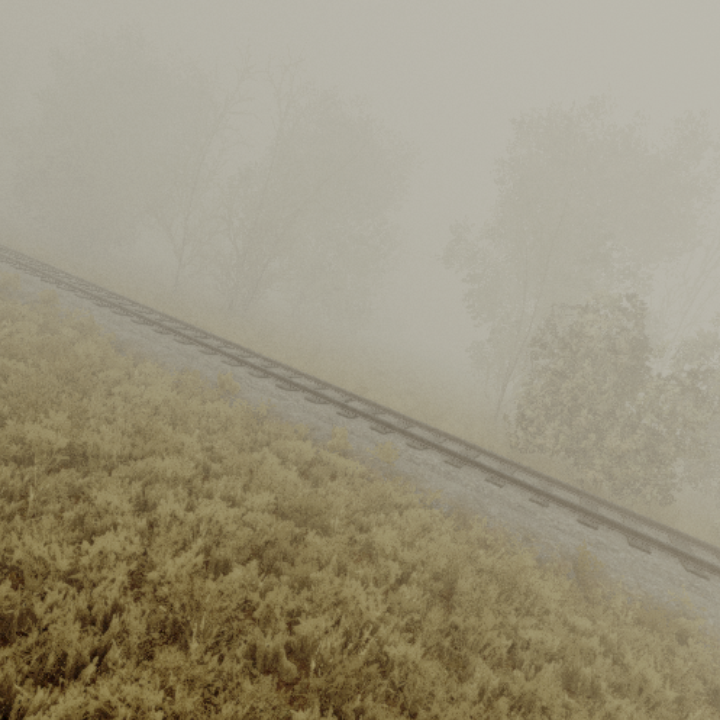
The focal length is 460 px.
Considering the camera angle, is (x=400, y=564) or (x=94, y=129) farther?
(x=94, y=129)

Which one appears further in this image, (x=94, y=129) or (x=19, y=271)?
(x=94, y=129)

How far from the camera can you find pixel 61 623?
3.41 m

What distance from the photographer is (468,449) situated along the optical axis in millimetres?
11861

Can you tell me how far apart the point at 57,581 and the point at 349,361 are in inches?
779

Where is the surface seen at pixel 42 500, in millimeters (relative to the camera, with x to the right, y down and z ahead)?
(-3786, 1711, 5607)

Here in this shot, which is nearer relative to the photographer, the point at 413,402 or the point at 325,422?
the point at 325,422

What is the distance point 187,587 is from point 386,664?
7.15 feet

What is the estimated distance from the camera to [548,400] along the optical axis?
14478 mm

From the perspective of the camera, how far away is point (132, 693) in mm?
2989

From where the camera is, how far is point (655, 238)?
25.6 m

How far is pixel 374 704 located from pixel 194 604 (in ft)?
5.96

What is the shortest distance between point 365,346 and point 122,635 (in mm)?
30977

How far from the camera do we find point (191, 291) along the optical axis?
32.1m

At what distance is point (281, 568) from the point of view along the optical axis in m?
5.52

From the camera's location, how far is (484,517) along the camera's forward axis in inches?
302

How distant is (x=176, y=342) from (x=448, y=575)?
10.8 metres

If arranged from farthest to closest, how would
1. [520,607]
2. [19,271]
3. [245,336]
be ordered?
[245,336], [19,271], [520,607]

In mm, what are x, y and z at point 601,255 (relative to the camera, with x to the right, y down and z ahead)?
(10539, -4429, 20115)

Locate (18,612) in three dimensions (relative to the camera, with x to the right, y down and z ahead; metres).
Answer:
(-2.72, 2.03, 3.67)

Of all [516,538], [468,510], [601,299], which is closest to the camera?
[516,538]
